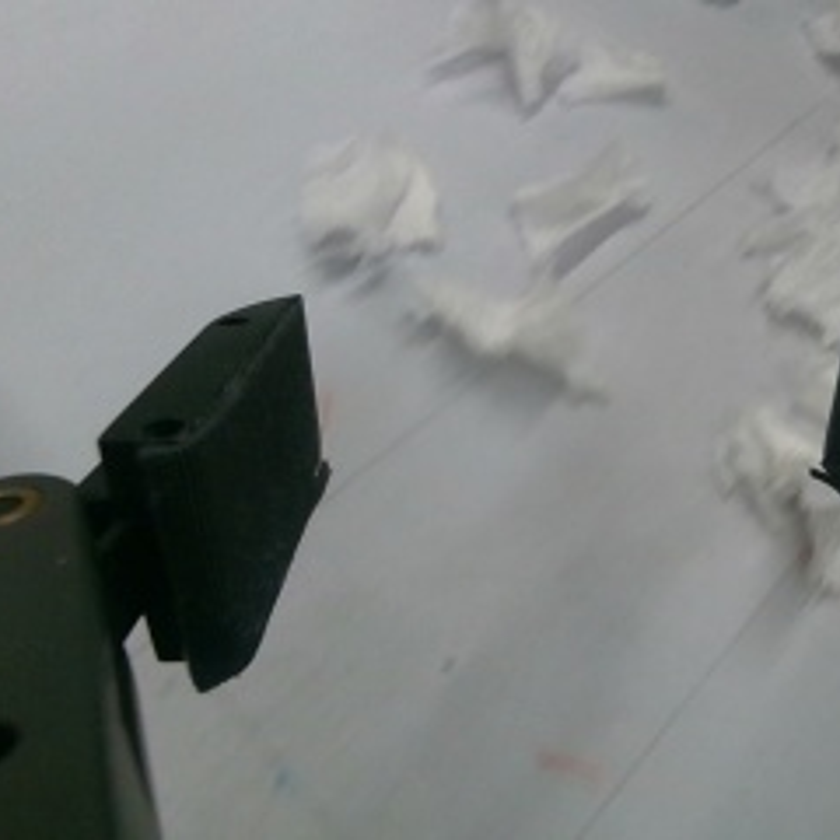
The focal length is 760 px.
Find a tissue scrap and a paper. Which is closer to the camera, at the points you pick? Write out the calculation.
Tissue scrap: at (582, 204), depth ≈ 24.5 cm
Paper: at (516, 327), depth ≈ 21.7 cm
Depths: 21.7 < 24.5
Closer to the camera: paper
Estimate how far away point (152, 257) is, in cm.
22.7
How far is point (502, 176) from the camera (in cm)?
25.3
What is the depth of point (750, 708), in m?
0.162
